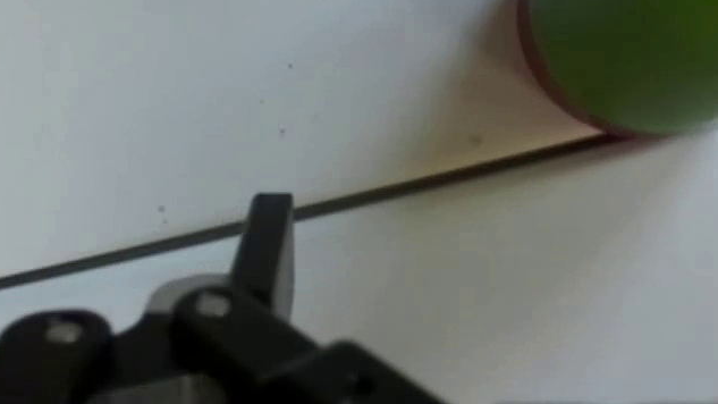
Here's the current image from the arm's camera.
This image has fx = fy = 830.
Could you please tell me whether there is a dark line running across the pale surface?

Yes, a dark line runs across the pale surface.

Where along the depth axis is the spot at column 20, row 64, counting from the camera? Answer in mm.

~253 mm

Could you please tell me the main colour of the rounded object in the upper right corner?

Green

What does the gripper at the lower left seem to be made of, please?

Dark plastic or metal

Guess how far the spot at pixel column 693, row 80 is from the lens. Answer in mm.

~184 mm

How far away does the spot at pixel column 438, row 243 sit from the point where this was shot? Answer in mm.

~249 mm

